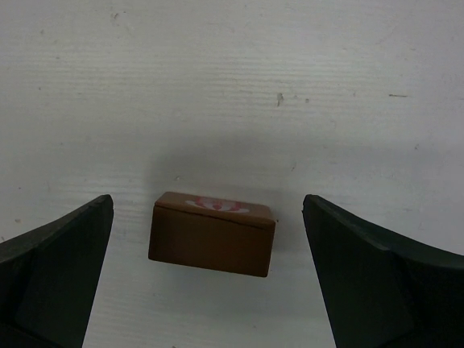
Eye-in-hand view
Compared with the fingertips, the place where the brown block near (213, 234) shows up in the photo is lower.
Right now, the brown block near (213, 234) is 1.8 cm from the gripper tips.
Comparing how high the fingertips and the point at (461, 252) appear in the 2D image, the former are higher.
